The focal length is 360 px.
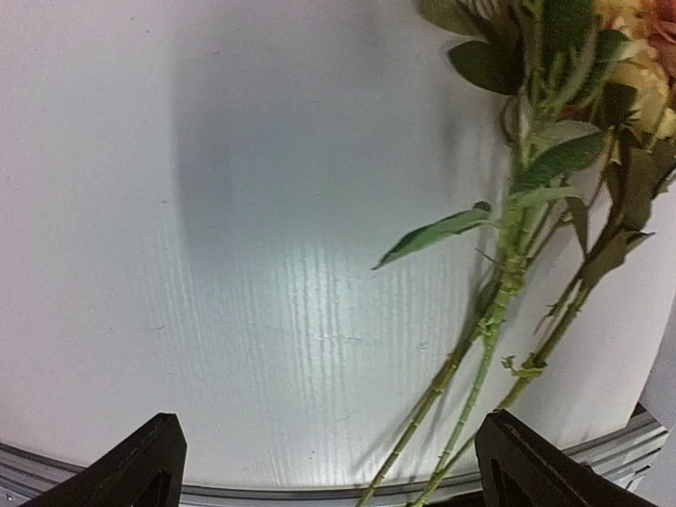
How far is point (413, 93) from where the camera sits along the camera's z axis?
0.522ft

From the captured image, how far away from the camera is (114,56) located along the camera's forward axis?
0.481ft

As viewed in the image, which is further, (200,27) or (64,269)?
(64,269)

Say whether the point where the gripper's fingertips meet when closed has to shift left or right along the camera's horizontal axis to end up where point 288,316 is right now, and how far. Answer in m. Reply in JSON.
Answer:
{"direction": "left", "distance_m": 0.024}

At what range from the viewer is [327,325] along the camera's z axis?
0.195 metres

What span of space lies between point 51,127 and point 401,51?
0.634 feet

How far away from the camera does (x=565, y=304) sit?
18.8cm

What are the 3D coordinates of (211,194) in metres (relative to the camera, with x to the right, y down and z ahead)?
(-0.058, -0.029, 0.172)

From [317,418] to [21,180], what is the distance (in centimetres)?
23.9

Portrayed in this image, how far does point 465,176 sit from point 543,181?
62 mm

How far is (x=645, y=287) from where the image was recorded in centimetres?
19.6

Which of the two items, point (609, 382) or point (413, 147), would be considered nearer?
point (413, 147)

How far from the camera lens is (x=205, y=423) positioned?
21.6 centimetres

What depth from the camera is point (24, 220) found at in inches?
6.71

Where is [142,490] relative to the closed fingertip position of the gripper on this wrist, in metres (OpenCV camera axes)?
(-0.052, 0.011, -0.021)

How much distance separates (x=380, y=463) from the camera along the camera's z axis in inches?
9.05

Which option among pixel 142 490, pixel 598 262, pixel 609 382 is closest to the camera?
pixel 142 490

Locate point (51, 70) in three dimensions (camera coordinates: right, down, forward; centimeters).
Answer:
(-15.8, -10.4, 14.5)

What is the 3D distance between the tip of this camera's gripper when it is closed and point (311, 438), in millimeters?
146

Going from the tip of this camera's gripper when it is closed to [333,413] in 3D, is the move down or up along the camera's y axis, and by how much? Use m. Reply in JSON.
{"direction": "down", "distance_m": 0.049}

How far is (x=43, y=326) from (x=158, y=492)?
0.188 m

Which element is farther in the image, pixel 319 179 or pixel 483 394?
pixel 483 394

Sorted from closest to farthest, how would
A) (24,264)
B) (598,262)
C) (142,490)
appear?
1. (142,490)
2. (598,262)
3. (24,264)

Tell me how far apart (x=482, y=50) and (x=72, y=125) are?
0.690ft

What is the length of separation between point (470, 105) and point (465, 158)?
28 mm

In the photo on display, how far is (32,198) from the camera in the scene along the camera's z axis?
0.167 metres

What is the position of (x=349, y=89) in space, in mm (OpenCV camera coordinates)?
(9, -77, 158)
